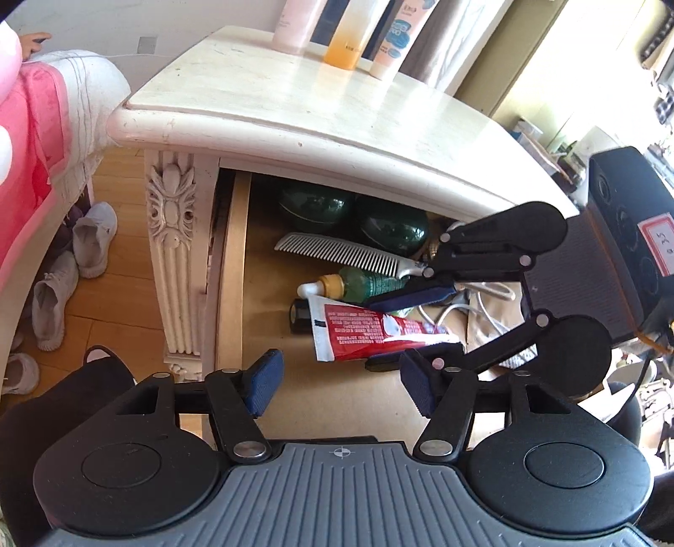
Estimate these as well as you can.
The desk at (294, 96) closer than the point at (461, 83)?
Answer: Yes.
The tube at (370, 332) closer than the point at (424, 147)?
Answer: Yes.
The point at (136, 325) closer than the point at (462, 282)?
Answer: No.
